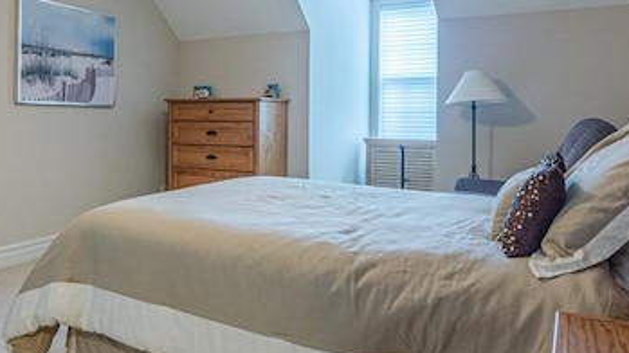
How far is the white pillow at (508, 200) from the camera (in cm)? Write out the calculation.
Edge pixels: (537, 163), (492, 239)
Real span ≈ 27.7 cm
Span in pixels = √((537 − 492)² + (239 − 163)²) = 88 px
Focal length ≈ 530 px
Distance = focal length × real span ÷ span in pixels = 530 × 27.7 ÷ 88 = 166.8 cm
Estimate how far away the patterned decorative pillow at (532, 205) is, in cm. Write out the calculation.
Edge pixels: (562, 158), (507, 257)
Real span ≈ 29.9 cm
Span in pixels = √((562 − 507)² + (257 − 158)²) = 113 px
Distance = focal length × real span ÷ span in pixels = 530 × 29.9 ÷ 113 = 140.2 cm
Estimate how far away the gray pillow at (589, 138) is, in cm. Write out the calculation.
Edge pixels: (564, 166), (614, 125)
Real span ≈ 34.1 cm
Span in pixels = √((614 − 564)² + (166 − 125)²) = 65 px
Distance = focal length × real span ÷ span in pixels = 530 × 34.1 ÷ 65 = 278.0 cm
